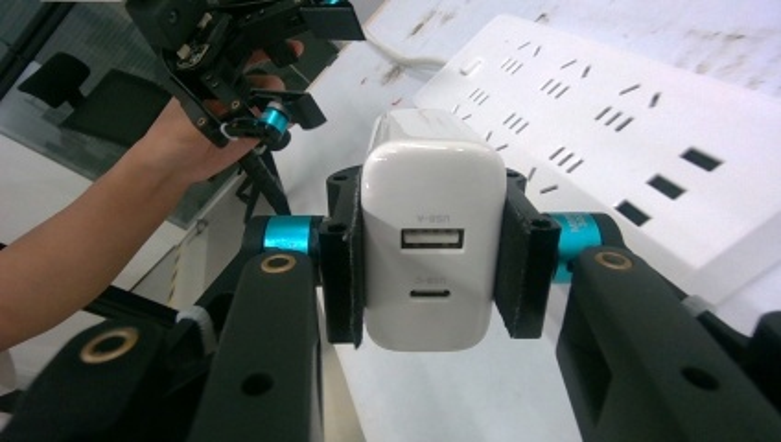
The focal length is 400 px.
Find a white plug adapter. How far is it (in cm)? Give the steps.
Location: (431, 175)
Edge pixels: (365, 230), (500, 230)
Size in the image = 500 - 365 = 135 px
True size ≈ 3.1 cm
Depth = focal length × true size / size in the image = 400 × 3.1 / 135 = 9.2 cm
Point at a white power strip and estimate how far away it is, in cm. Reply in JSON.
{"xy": [638, 142], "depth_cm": 15.4}
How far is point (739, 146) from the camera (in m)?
0.130
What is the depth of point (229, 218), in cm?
210.9
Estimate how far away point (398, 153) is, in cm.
8.6
